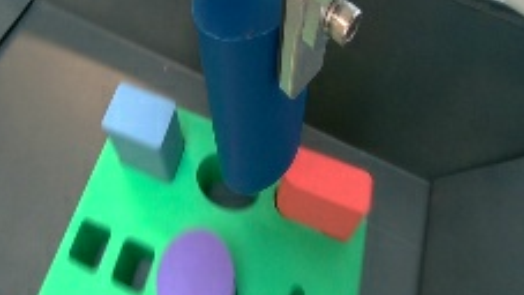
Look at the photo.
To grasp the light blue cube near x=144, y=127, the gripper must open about 7 cm.
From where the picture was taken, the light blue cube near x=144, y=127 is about 27 cm away.
